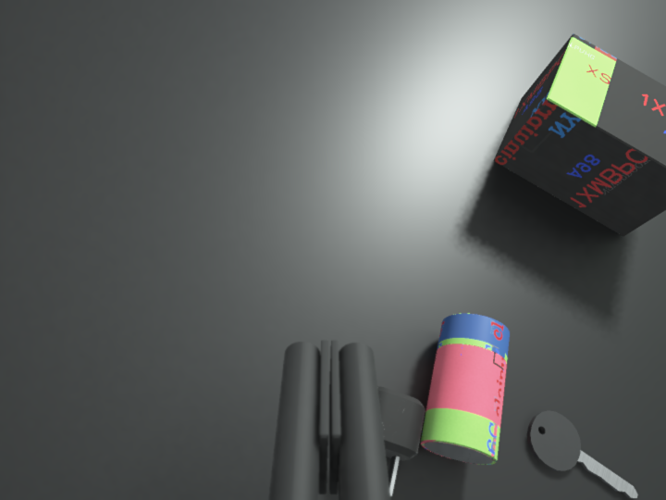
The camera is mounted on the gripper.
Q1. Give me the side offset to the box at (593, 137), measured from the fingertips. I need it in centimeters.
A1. 15.0 centimeters right, approximately.

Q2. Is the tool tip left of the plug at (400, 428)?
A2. Yes

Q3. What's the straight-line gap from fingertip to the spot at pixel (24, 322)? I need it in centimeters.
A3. The spot at pixel (24, 322) is 15.7 centimeters away.

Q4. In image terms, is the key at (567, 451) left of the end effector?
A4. No

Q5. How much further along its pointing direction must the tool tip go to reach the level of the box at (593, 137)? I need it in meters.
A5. About 0.176 meters.

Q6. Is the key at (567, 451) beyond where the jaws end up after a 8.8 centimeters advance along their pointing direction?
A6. No

